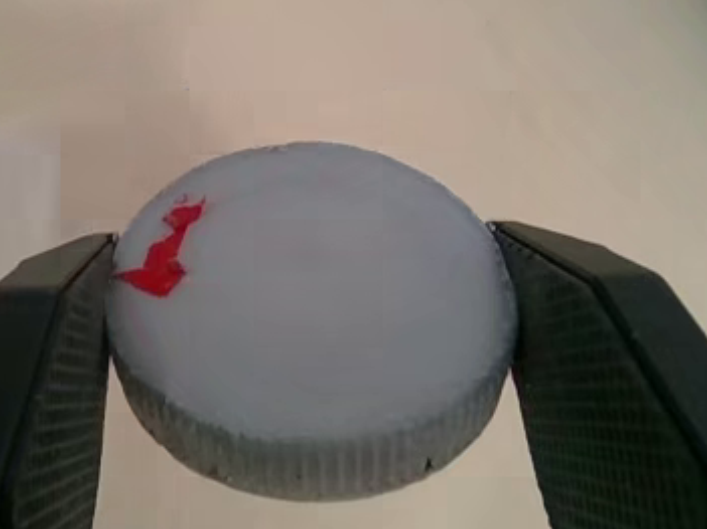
> open gripper how much for the lid?
Approx. 4.6 centimetres
> How far into the scene is the lid, counting from the camera?
Approx. 8.7 centimetres
